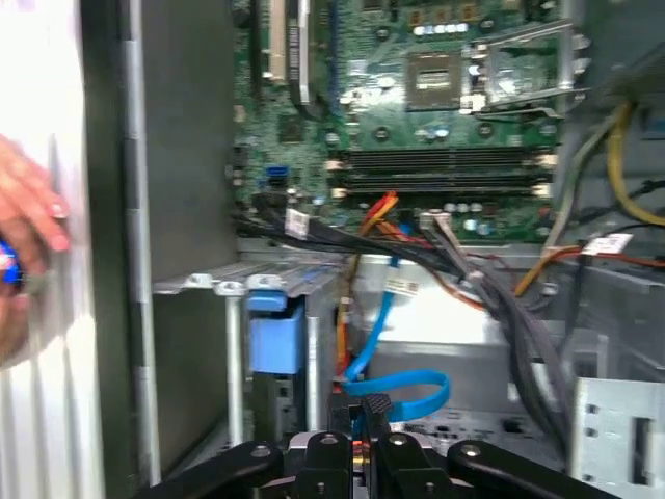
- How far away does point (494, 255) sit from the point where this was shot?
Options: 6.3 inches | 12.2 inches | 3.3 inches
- 12.2 inches
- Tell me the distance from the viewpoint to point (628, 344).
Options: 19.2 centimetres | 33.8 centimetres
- 19.2 centimetres
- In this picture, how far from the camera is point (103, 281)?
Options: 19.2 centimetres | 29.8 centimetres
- 19.2 centimetres
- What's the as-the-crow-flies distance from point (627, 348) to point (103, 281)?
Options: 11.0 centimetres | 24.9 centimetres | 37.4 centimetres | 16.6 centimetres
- 24.9 centimetres
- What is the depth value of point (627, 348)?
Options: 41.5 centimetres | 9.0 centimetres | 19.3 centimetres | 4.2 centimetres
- 19.3 centimetres
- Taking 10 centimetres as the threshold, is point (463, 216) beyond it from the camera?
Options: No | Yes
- Yes
